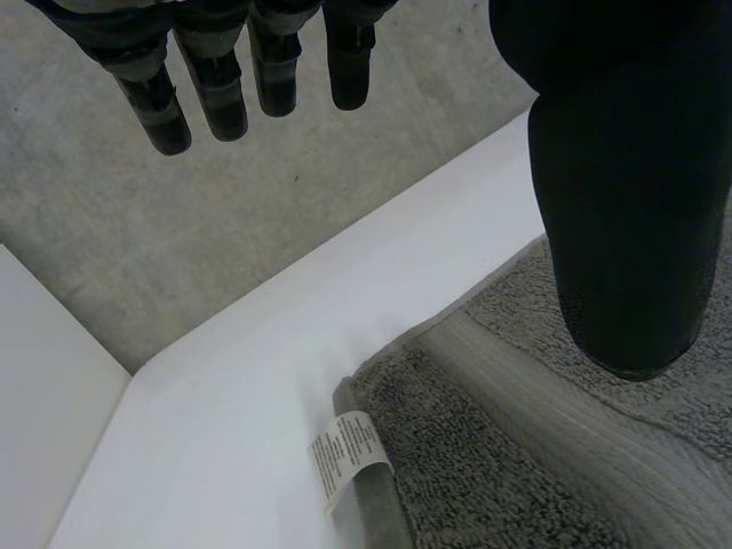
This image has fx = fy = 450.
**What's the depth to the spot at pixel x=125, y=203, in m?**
0.593

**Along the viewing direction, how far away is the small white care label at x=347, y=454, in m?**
0.241

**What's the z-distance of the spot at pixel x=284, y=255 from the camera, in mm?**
664

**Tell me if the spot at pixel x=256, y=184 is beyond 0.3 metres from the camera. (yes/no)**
Yes

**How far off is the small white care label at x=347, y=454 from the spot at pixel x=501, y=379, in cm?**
9.1

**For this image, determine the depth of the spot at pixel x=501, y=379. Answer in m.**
0.220

